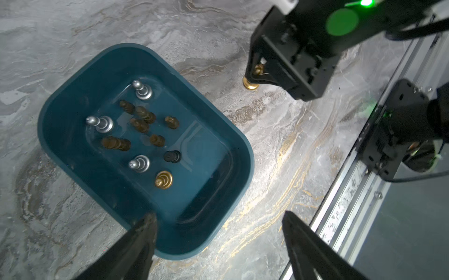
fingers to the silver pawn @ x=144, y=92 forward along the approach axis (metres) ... 0.179
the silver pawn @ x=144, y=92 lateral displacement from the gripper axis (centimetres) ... left: 11.8
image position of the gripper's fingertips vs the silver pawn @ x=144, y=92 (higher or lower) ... lower
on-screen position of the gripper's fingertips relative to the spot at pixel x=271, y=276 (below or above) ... above
